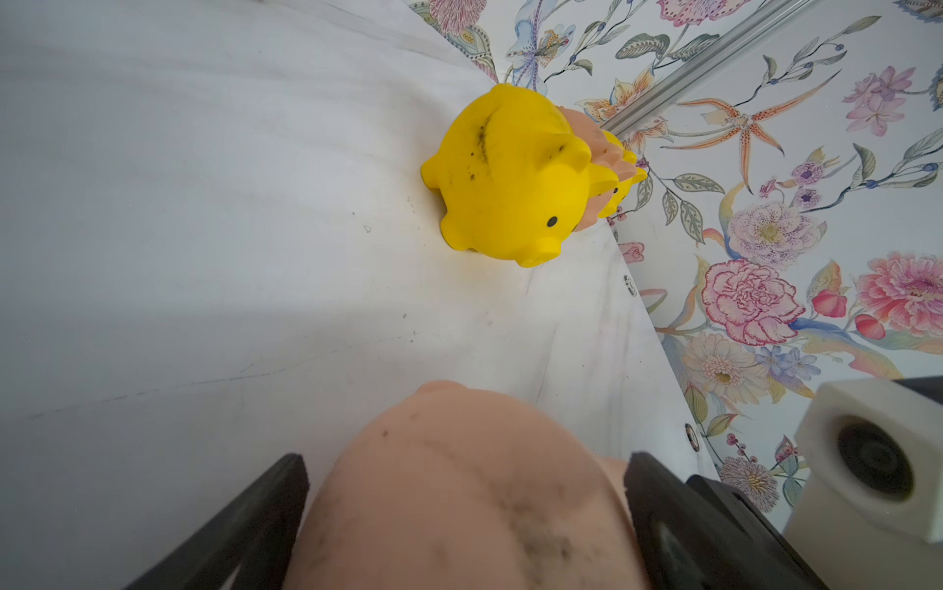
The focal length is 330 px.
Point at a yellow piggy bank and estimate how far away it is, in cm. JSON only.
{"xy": [515, 177], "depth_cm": 19.4}
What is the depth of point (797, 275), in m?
0.566
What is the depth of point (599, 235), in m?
0.597
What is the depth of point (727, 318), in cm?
62.3
